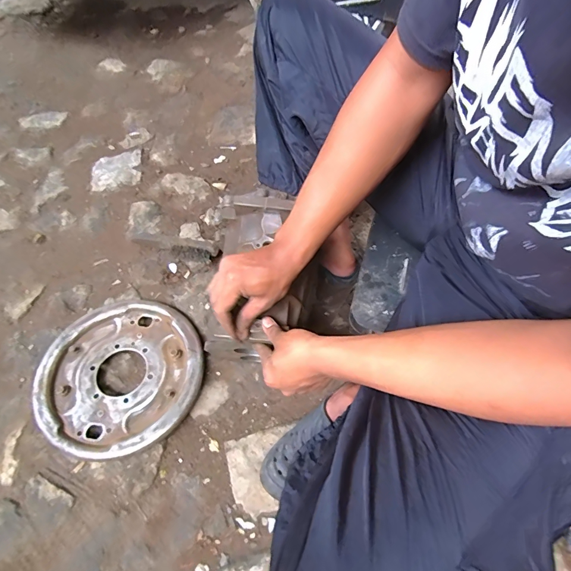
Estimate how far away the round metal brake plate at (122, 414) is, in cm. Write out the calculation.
Edges: (33, 381), (202, 381)
Real size ≈ 33.1 cm
Size in pixels = 202 − 33 = 169 px
Focal length ≈ 370 px
Depth = focal length × real size / size in pixels = 370 × 33.1 / 169 = 72.5 cm
